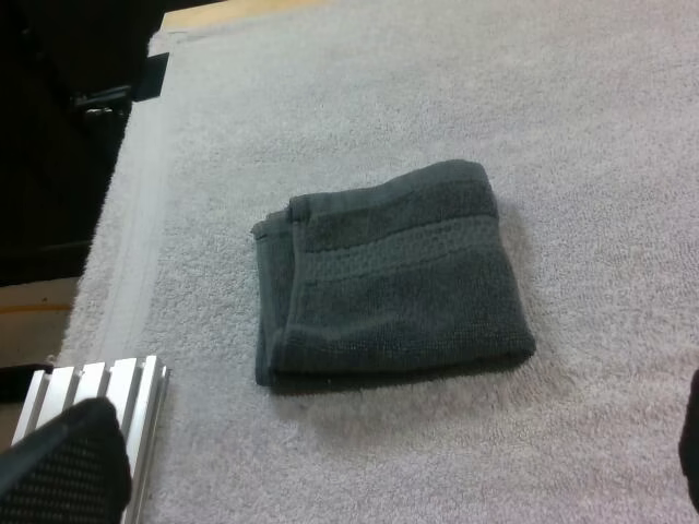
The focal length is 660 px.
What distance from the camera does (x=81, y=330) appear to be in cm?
37.0

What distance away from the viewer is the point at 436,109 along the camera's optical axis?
419 mm

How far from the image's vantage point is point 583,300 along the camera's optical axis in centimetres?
31.8

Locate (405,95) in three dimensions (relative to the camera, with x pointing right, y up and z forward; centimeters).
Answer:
(2.7, 11.6, 43.3)

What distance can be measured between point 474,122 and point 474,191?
0.068 m

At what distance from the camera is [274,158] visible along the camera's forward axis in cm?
42.3

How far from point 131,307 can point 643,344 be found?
0.869 feet

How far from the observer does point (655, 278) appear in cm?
31.7

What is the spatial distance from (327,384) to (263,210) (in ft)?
0.419

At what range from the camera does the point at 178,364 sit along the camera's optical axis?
0.344 meters

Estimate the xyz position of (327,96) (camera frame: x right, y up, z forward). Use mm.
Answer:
(-25, 119, 448)

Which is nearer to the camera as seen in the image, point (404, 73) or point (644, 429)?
point (644, 429)

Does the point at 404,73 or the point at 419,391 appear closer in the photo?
the point at 419,391

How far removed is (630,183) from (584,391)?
125mm

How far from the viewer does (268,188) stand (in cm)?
40.8

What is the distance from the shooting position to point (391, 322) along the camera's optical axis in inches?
12.85

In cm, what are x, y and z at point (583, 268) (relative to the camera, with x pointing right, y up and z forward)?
(10.8, 0.3, 32.8)

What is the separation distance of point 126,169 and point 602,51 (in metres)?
0.315

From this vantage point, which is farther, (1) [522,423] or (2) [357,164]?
(2) [357,164]

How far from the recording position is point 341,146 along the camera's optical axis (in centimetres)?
41.6

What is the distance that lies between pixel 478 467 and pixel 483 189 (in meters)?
0.149
